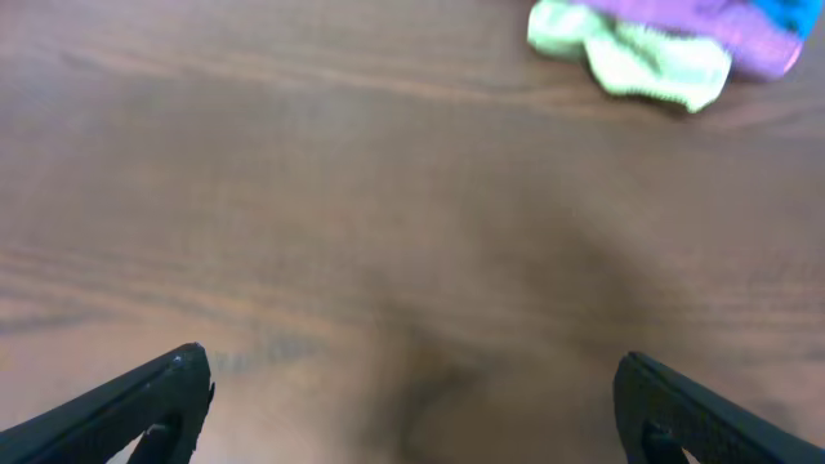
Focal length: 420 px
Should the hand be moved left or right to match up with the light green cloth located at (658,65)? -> Right
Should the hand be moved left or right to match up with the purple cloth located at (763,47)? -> Right
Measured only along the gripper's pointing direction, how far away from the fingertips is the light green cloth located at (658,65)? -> 9 in
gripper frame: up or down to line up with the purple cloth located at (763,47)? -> Up
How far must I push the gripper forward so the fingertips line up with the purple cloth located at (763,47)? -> 9 in
